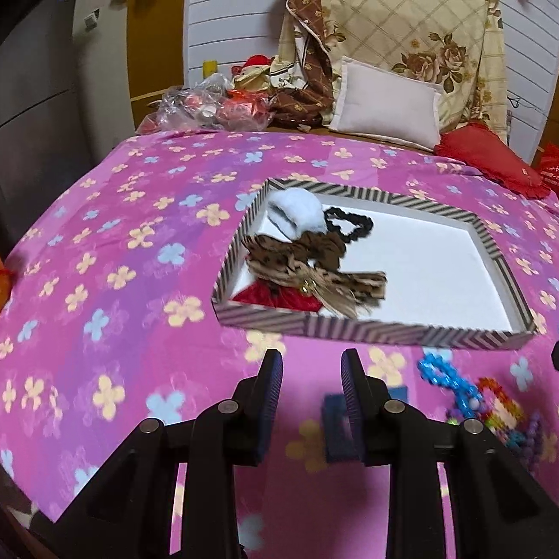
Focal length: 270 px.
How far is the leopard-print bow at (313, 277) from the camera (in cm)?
24.7
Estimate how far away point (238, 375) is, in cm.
20.2
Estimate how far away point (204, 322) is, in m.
0.233
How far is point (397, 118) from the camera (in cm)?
74.1
